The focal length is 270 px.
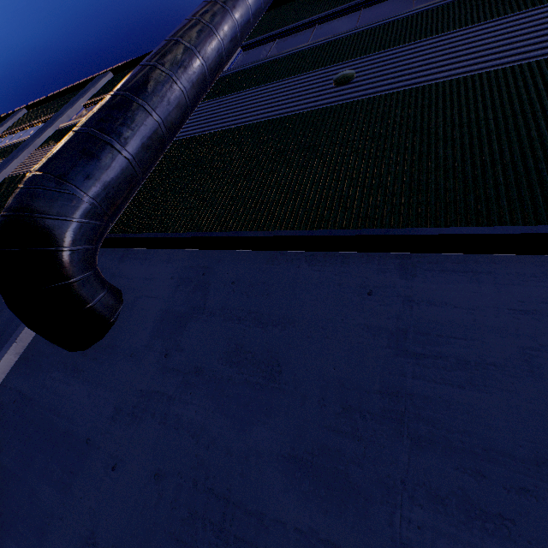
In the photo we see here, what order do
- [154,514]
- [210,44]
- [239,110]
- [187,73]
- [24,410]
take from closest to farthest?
[154,514], [24,410], [187,73], [210,44], [239,110]

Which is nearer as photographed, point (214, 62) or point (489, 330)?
point (489, 330)

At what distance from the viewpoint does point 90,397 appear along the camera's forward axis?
9.93 ft

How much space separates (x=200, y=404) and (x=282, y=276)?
1489 millimetres

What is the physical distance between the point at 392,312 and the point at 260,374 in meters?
1.29

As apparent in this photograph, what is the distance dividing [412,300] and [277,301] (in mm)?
1248

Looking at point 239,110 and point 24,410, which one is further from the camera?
point 239,110

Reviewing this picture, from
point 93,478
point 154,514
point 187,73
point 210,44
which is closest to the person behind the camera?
point 154,514

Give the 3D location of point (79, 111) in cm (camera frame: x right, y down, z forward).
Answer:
(-823, -686, 1158)

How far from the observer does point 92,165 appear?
3248mm

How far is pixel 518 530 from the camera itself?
4.90 ft

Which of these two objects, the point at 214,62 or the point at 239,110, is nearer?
the point at 214,62

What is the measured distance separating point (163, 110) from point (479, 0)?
5.71 metres

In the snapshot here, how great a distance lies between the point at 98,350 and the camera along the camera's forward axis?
3373mm

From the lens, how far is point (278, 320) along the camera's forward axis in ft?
8.91

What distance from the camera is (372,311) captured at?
8.00 feet

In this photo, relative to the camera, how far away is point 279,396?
7.62 ft

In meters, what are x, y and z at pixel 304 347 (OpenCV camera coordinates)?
(0.27, 0.66, 2.48)

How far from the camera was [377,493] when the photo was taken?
1.78m

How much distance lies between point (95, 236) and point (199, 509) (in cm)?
301

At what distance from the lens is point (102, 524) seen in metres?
2.27

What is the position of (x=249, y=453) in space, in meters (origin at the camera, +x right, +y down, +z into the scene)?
(-0.19, 1.42, 2.17)

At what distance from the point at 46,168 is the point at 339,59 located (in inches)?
213
